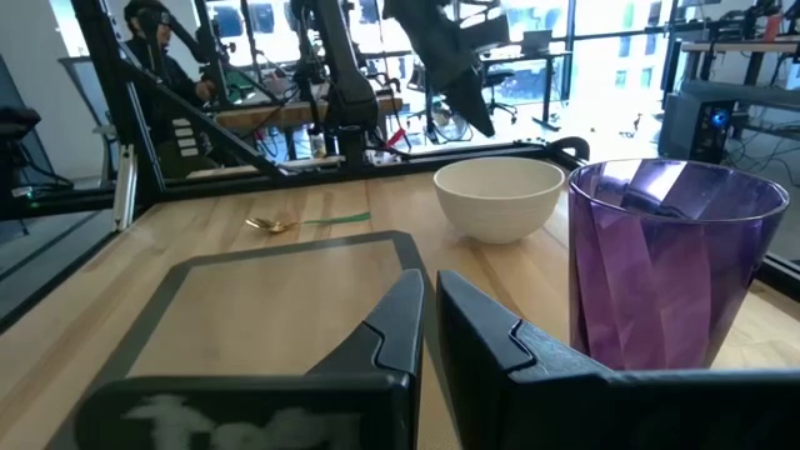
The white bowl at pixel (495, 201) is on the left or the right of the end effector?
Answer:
right
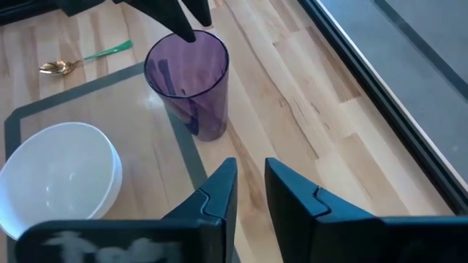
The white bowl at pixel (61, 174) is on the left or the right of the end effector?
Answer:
left
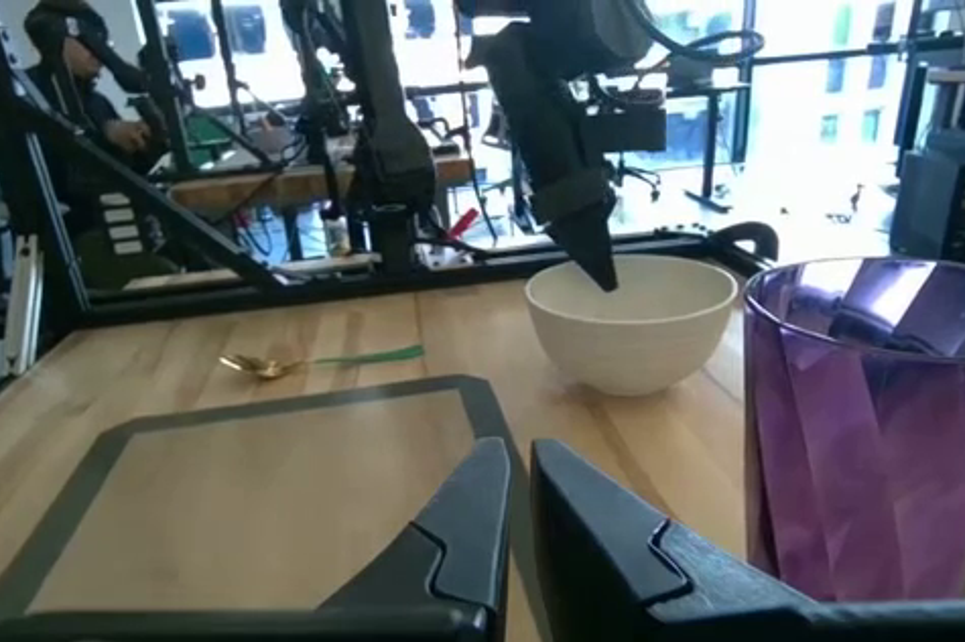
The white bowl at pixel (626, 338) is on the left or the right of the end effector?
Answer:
right
